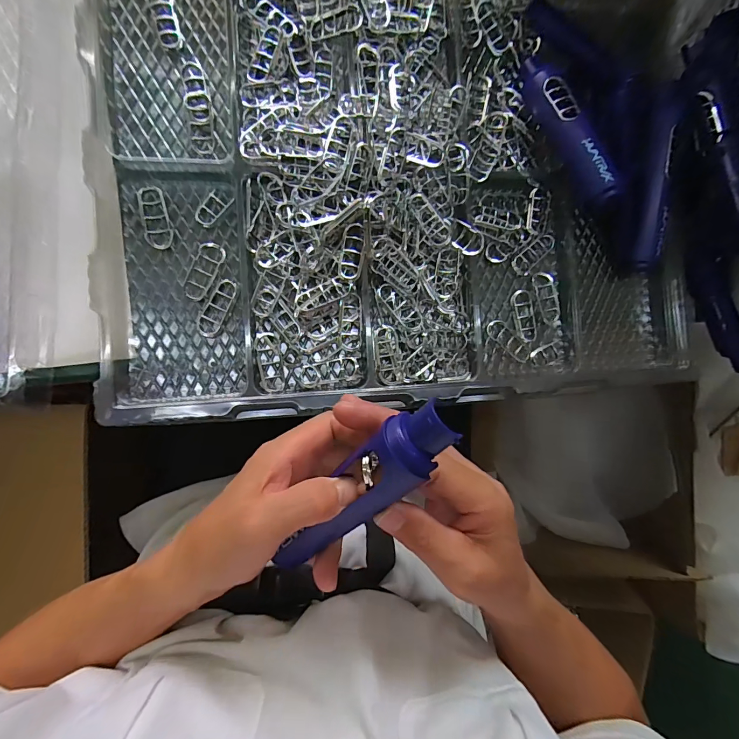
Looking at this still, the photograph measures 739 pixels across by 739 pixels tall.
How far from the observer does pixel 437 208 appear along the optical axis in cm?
37.3

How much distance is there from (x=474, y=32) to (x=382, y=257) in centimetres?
26.0

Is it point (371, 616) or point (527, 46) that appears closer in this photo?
point (371, 616)

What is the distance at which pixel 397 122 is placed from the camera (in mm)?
354

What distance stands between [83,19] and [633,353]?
1.957ft

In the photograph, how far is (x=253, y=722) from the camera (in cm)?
22.9

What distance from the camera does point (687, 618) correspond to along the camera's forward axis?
0.843 metres

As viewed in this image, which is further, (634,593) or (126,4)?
(634,593)

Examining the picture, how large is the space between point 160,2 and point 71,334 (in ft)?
1.005

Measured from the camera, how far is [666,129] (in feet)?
1.245

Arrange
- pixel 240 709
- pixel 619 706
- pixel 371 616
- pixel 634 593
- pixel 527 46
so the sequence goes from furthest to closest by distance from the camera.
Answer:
pixel 634 593 → pixel 527 46 → pixel 619 706 → pixel 371 616 → pixel 240 709

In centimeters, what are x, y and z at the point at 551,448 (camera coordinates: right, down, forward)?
(41.4, 17.9, 89.6)

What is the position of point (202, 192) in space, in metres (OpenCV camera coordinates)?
(-0.150, -0.159, 0.354)

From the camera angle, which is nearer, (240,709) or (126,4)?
(240,709)

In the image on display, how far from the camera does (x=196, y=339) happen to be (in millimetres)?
345

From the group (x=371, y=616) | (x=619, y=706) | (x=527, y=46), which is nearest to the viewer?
(x=371, y=616)

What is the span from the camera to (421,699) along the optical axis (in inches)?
9.62

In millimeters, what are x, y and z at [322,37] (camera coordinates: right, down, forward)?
(-44, -311, 370)

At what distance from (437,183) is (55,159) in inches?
13.04

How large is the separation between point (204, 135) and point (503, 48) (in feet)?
1.034

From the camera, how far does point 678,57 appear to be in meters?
0.375

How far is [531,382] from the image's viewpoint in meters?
0.403

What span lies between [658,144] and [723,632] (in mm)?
954
